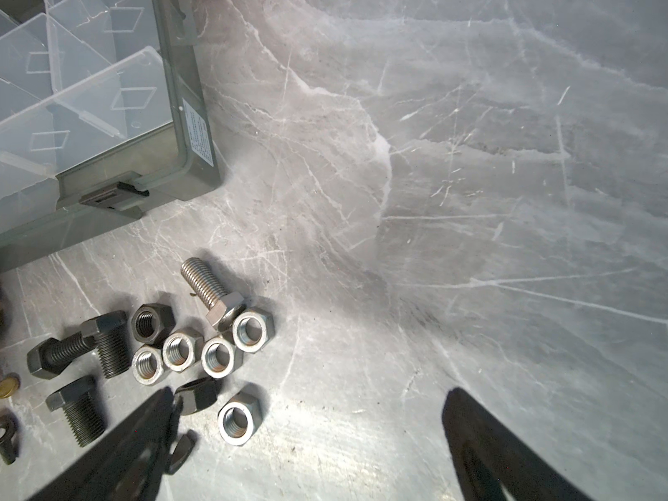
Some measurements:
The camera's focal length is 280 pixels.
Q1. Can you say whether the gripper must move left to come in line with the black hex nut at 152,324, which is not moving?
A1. yes

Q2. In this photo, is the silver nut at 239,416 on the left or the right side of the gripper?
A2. left

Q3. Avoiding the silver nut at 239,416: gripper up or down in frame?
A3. up

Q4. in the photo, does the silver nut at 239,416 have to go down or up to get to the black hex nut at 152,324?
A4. up

